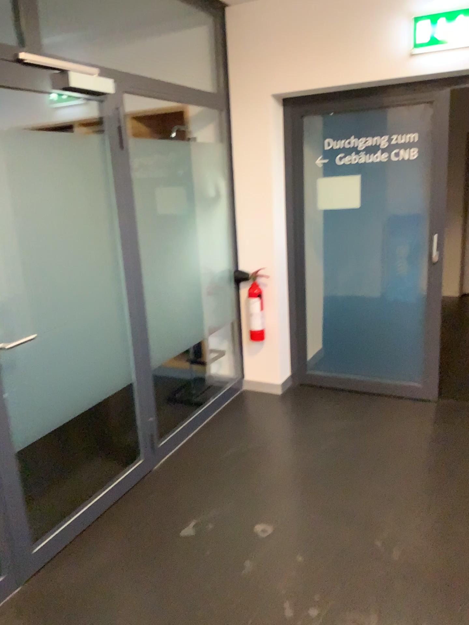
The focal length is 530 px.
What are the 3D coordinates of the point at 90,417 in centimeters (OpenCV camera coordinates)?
(-99, 78, 366)

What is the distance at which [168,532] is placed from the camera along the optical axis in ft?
7.80

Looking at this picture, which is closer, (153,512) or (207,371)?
(153,512)

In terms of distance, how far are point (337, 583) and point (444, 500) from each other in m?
0.78

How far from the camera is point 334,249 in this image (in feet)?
12.0

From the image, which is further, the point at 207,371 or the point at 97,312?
the point at 207,371

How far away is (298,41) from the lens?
320 cm

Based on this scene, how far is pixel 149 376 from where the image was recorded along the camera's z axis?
2.87m

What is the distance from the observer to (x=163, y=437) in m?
3.20

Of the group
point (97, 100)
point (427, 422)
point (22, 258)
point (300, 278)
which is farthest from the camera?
point (300, 278)

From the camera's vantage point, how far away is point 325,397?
375cm

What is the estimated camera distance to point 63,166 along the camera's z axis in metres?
2.22

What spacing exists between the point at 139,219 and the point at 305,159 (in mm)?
1789

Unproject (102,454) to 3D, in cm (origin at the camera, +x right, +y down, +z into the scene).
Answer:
(-78, 89, 315)

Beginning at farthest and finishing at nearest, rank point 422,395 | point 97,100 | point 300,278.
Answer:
point 300,278
point 422,395
point 97,100

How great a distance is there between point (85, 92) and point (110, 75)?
0.23 m

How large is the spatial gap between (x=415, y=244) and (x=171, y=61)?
2.06 metres

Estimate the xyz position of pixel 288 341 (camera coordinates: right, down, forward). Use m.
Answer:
(0.39, 0.26, 3.79)

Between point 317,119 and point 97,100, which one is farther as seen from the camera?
point 317,119

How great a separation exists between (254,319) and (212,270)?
18.3 inches

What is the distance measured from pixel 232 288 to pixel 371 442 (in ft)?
4.67

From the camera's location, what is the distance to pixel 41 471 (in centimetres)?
295

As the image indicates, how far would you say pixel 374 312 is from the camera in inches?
145
